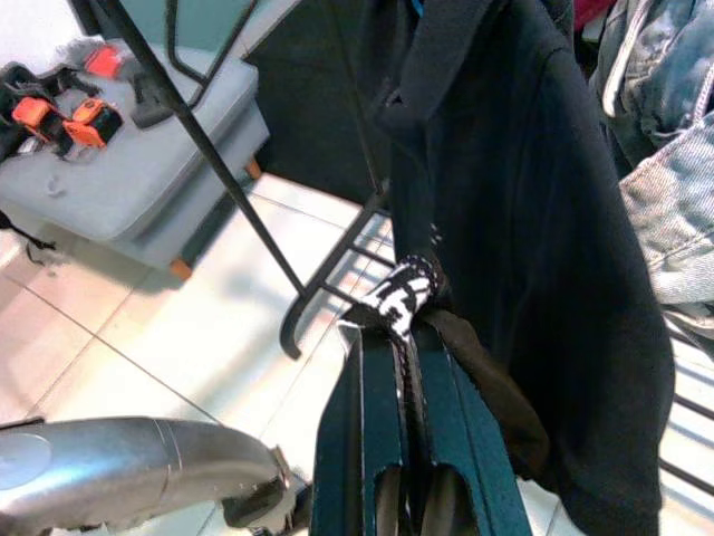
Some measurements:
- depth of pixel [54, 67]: 94.9 cm
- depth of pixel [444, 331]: 10.7 cm
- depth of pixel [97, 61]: 94.2 cm
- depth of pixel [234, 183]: 60.2 cm
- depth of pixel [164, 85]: 48.6 cm
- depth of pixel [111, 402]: 93.1 cm
